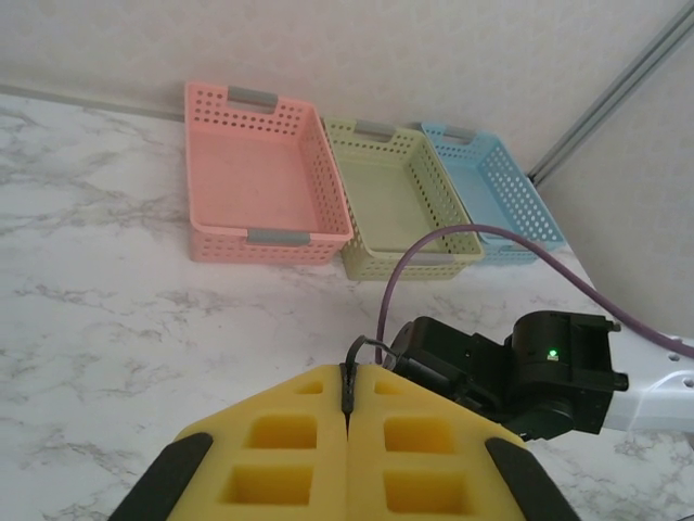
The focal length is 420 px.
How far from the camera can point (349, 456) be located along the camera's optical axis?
0.06 meters

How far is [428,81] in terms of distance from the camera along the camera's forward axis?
2.535 ft

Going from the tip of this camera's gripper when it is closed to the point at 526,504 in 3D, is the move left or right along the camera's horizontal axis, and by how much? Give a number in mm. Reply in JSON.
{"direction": "right", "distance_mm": 21}

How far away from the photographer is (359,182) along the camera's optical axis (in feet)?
2.52

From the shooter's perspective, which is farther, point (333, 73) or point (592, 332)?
point (333, 73)

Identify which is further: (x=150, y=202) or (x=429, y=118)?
(x=429, y=118)

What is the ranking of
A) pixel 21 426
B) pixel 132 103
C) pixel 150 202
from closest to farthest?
pixel 21 426 < pixel 150 202 < pixel 132 103

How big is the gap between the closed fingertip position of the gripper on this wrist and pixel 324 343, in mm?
467

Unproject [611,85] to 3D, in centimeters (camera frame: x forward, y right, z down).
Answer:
(87.7, 55.7, -36.5)

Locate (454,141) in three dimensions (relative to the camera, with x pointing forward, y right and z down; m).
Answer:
(0.870, 0.226, -0.243)

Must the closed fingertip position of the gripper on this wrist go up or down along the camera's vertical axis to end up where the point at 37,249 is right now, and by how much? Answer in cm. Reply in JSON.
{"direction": "up", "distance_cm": 4.2}

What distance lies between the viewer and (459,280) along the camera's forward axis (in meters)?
0.72

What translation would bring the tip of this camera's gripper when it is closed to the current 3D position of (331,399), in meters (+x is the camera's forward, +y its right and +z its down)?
(-0.019, -0.004, -0.005)

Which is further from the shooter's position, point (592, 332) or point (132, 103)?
point (132, 103)

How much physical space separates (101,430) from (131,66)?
52.1cm

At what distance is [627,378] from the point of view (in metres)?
0.28

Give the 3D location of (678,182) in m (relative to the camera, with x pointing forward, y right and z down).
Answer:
(0.791, 0.630, -0.145)

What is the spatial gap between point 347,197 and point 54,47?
466 millimetres

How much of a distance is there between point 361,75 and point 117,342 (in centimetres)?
56.3

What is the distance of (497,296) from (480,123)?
385 mm

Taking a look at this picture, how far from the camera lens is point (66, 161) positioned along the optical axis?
570 millimetres

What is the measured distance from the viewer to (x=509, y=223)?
0.86 meters

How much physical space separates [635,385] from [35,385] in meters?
0.51

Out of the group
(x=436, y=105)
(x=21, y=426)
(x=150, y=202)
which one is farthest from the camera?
(x=436, y=105)

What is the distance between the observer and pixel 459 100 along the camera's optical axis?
2.701ft

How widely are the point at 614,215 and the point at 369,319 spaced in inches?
25.37

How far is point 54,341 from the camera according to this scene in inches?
17.22
